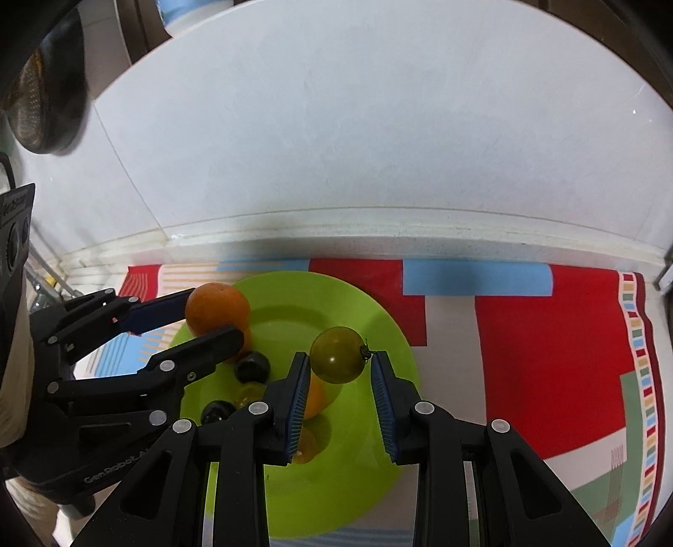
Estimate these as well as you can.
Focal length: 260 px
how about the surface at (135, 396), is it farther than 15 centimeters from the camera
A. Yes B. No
B. No

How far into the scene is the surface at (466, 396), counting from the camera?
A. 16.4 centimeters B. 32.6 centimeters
A. 16.4 centimeters

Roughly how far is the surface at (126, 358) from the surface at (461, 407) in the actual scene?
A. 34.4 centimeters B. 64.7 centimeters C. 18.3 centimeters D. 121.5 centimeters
A. 34.4 centimeters

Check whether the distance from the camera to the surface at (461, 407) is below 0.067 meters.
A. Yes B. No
B. No

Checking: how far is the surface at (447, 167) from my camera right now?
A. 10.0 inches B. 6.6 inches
B. 6.6 inches

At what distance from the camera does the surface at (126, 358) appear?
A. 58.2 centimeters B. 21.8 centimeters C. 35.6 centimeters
B. 21.8 centimeters

